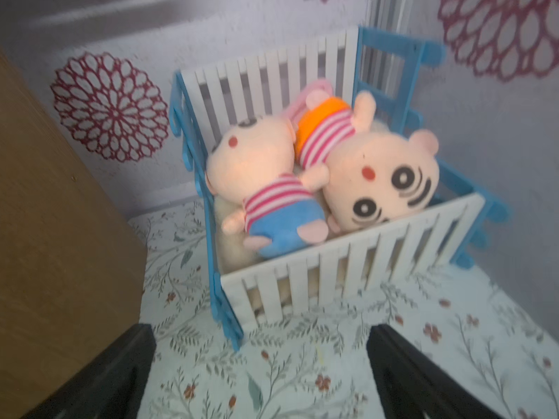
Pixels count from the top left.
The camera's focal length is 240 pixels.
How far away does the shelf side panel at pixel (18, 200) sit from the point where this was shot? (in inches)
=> Close to 6.7 inches.
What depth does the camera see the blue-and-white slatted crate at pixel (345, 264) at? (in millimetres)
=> That's 261 millimetres.
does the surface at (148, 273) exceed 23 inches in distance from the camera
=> nope
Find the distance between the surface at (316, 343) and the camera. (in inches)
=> Somewhere near 10.8 inches.
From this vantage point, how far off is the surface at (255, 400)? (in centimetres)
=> Maybe 24.1 centimetres.
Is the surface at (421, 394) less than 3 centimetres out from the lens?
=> nope
